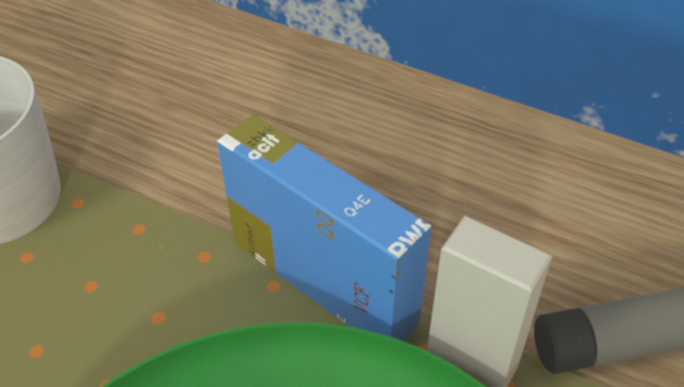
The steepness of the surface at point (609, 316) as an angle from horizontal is 3 deg.
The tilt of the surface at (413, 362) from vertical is 18 deg.
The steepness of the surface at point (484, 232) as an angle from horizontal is 0 deg.
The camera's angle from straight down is 41 deg.
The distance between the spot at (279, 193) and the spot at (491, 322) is 72 mm.
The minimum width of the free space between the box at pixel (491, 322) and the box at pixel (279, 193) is 8 mm.
